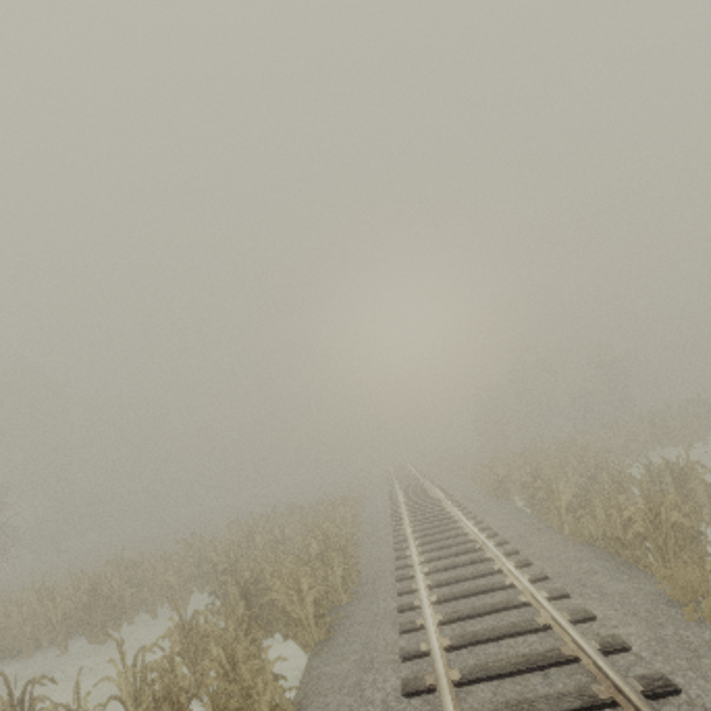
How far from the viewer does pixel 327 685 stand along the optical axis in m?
8.93

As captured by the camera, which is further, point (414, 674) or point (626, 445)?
point (626, 445)

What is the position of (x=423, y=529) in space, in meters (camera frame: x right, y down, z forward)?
(1.82, 5.09, 19.62)

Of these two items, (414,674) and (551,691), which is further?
(414,674)

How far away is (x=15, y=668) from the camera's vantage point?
17.5 metres

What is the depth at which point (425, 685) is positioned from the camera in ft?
25.0

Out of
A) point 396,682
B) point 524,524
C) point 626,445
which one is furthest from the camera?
point 626,445

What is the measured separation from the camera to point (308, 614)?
11.6 metres

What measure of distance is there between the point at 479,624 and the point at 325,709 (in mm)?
2606

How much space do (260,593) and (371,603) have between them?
280 cm

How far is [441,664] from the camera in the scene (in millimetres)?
7633

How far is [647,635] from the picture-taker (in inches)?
312

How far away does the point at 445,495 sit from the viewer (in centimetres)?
2717

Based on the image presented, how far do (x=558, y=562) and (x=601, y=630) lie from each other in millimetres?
4341

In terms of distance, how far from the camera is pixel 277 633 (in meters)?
15.5

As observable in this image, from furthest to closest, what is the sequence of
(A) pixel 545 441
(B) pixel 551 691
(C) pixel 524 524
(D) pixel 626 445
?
(A) pixel 545 441 → (D) pixel 626 445 → (C) pixel 524 524 → (B) pixel 551 691

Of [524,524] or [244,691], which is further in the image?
[524,524]

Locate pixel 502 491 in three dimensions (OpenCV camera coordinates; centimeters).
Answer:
(508, 497, 2467)

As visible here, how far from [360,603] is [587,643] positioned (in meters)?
6.54

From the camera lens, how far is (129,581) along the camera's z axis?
68.9 ft

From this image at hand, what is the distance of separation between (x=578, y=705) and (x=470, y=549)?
8584 mm

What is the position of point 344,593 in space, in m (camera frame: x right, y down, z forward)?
(-0.32, 4.88, 13.59)

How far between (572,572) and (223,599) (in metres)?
9.38
